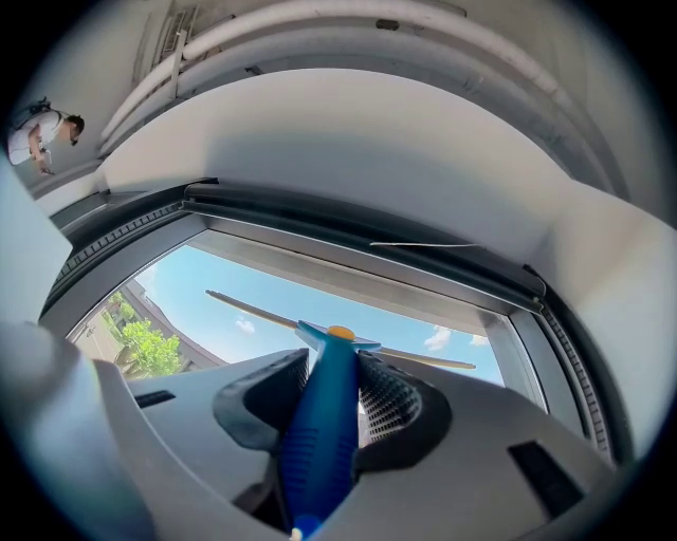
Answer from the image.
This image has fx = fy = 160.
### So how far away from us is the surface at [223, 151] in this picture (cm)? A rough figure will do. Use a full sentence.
The camera is separated from the surface at [223, 151] by 29 centimeters.

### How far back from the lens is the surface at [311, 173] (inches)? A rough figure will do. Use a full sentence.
The surface at [311, 173] appears at a camera distance of 12 inches.

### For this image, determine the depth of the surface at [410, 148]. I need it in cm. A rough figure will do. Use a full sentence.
From the lens, the surface at [410, 148] is about 23 centimeters away.

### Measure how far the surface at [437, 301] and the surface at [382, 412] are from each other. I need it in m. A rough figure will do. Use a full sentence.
Measured in 3D, the distance from the surface at [437, 301] to the surface at [382, 412] is 0.29 meters.

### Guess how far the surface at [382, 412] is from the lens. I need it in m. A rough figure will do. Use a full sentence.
The surface at [382, 412] appears at a camera distance of 0.07 meters.

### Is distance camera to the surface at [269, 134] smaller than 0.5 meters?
Yes.

